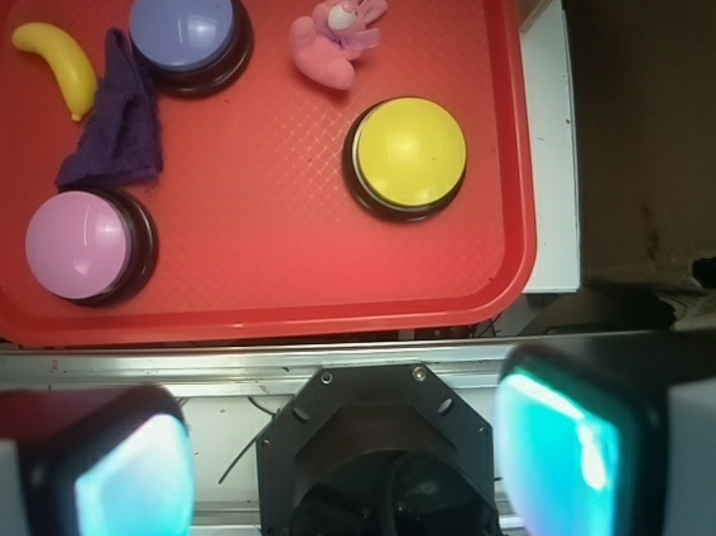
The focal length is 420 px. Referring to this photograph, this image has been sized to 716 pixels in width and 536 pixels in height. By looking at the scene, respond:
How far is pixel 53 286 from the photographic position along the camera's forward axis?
10.03 inches

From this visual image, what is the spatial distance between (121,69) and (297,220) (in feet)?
0.514

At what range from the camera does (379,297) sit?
0.300 m

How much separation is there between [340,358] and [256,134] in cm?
17.1

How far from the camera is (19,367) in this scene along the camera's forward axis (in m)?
0.278

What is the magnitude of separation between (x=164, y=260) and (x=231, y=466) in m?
0.153

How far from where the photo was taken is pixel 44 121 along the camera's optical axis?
0.283 m

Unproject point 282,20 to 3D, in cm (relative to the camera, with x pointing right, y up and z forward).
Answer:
(-5.6, 18.4, 29.8)

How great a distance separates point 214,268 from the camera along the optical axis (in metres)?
0.292

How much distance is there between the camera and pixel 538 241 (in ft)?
1.024

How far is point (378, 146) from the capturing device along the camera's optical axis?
0.272 meters

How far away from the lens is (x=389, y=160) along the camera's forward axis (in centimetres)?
27.2

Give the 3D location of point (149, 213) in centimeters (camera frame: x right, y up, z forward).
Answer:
(-14.9, 3.9, 28.9)

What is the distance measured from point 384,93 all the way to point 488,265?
0.147 metres

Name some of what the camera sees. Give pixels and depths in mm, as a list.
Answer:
- tray [264,295]: 294 mm
- banana [58,64]: 266 mm
